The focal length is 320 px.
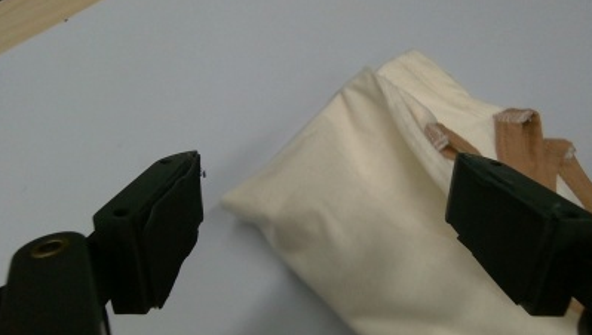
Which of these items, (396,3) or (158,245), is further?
(396,3)

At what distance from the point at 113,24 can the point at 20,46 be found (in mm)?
62

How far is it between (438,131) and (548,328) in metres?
0.097

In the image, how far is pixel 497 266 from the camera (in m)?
0.077

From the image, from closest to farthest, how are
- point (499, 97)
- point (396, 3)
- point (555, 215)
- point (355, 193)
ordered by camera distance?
point (555, 215) → point (355, 193) → point (499, 97) → point (396, 3)

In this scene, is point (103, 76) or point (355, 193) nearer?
point (355, 193)

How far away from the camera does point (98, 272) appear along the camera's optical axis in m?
0.065

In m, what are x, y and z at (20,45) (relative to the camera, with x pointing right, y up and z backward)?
(-0.189, 0.084, -0.222)

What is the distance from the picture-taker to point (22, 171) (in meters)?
0.178

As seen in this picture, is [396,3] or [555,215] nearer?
[555,215]

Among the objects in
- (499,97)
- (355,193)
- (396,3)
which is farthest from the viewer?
(396,3)

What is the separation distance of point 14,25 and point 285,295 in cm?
27.7

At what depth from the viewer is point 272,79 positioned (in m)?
0.203

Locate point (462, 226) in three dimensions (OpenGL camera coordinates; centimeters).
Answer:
(4.8, -1.7, -9.1)

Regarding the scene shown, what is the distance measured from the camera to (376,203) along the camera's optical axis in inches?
6.26

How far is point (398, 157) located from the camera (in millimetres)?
171

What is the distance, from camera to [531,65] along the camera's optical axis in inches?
8.09

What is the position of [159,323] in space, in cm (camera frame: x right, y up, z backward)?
(-6.0, -6.9, -14.2)

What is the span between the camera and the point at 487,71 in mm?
203

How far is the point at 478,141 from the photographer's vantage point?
0.587 ft

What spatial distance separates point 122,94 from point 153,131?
0.124 feet
